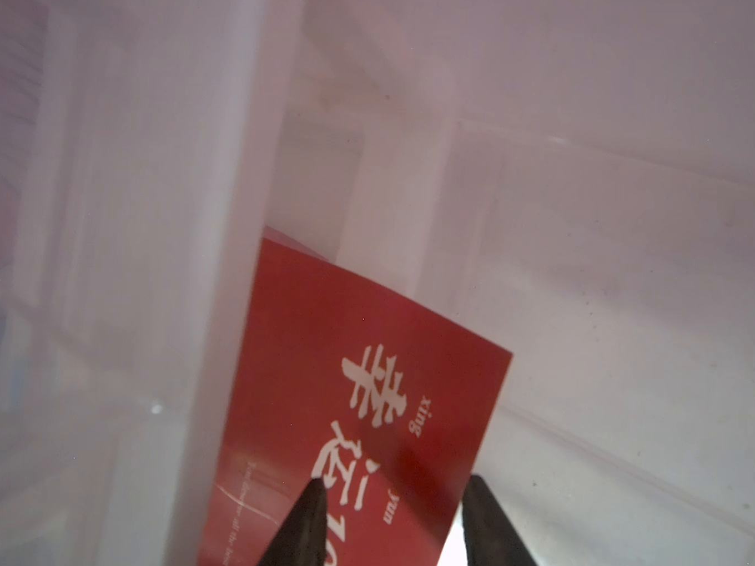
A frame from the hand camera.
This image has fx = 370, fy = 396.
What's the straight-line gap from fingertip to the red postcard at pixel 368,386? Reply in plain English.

I'd put it at 29 millimetres.

